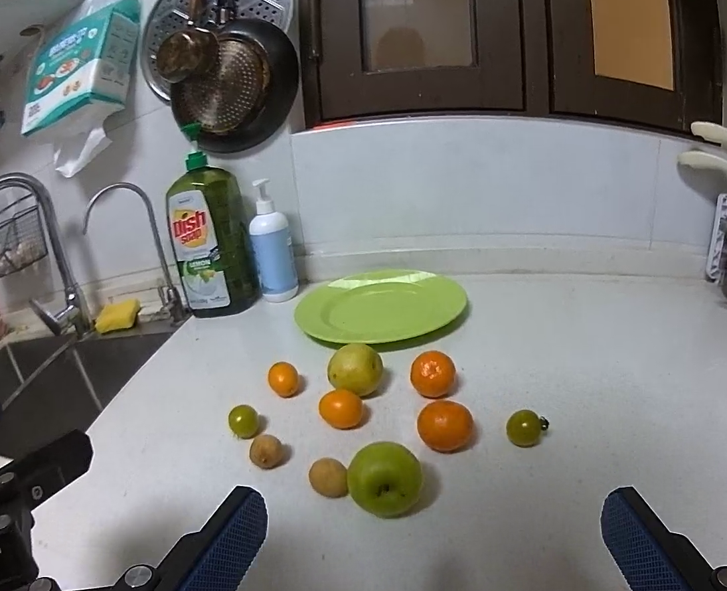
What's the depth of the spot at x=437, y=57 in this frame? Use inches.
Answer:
24.0 in
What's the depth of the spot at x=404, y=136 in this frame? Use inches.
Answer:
23.4 in
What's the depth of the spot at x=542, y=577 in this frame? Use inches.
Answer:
7.1 in
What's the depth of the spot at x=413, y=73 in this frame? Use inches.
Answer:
24.2 in
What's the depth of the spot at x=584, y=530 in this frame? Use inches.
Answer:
8.0 in
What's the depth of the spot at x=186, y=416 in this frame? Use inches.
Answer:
15.2 in
